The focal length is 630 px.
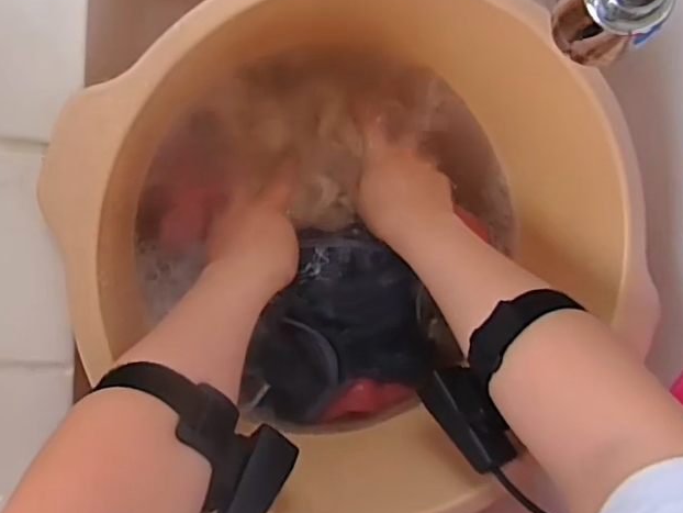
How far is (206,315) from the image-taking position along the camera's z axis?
0.368 metres

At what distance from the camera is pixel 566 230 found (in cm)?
50.4

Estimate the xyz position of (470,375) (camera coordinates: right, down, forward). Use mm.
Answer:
(82, 75, 413)

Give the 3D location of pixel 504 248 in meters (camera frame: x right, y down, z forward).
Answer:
(0.144, -0.008, 0.570)

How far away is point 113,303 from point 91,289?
0.029 meters

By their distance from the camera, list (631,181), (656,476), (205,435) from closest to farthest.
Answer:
(656,476) < (205,435) < (631,181)

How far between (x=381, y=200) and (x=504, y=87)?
148 millimetres

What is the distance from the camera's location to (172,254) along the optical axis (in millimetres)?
485

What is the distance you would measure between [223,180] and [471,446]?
0.891 feet

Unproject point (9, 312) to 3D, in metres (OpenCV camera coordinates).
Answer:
(-0.197, 0.033, 0.361)

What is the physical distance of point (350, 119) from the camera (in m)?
0.538

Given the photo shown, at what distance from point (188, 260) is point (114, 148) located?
15.7 centimetres

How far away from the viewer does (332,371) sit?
0.509 m

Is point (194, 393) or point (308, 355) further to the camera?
point (308, 355)

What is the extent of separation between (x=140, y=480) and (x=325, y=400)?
0.230 m

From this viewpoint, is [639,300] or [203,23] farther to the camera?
[639,300]

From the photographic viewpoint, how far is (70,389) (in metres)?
0.384

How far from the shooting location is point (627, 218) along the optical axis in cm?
44.2

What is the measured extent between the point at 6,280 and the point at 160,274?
0.432ft

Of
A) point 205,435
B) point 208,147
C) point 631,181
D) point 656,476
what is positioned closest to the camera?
point 656,476

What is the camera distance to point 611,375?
351 millimetres

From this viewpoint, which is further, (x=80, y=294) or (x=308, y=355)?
(x=308, y=355)

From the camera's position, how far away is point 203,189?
1.637ft
